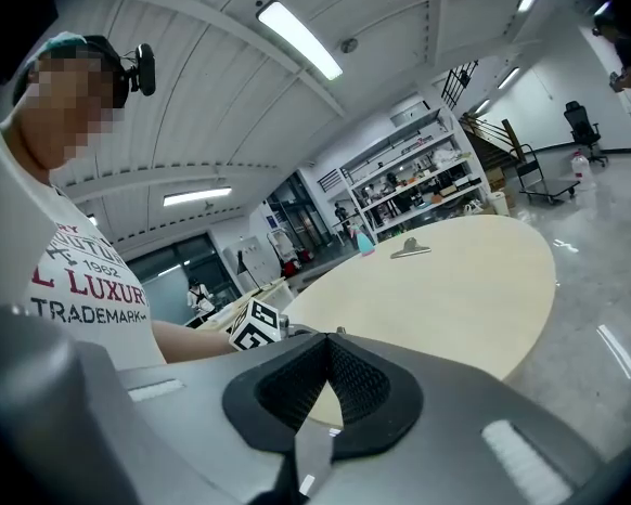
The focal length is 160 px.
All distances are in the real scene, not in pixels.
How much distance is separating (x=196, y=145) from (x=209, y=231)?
2.383 meters

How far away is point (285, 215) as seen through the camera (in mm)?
5057

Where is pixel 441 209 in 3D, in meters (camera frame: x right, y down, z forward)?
(2.140, -0.726, 2.281)

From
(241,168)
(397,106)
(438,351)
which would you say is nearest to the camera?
(438,351)

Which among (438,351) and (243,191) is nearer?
(438,351)

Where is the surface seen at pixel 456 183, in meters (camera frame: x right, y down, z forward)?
(1.918, -0.940, 1.672)

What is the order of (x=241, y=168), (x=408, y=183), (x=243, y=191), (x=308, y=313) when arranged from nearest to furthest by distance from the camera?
(x=308, y=313) < (x=408, y=183) < (x=241, y=168) < (x=243, y=191)

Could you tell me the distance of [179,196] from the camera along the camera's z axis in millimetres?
1886

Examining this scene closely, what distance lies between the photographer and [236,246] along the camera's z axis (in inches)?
145.60

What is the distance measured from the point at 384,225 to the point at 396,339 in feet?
8.180

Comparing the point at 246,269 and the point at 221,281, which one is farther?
the point at 221,281

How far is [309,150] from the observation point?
2.936 meters

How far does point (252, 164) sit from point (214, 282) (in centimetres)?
283.0

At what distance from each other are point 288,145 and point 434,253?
326.0 cm

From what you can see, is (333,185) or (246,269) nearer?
(246,269)

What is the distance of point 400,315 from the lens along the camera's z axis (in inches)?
12.37

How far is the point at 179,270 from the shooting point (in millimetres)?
3161

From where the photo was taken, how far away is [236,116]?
1.615 meters

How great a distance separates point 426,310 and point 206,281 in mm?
4337

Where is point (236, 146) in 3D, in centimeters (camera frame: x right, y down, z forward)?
(-124.0, -161.7, 215.6)

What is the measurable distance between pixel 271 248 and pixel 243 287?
137.9 cm

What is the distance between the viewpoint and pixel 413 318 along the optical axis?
28.4 cm

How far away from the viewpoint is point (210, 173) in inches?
85.65
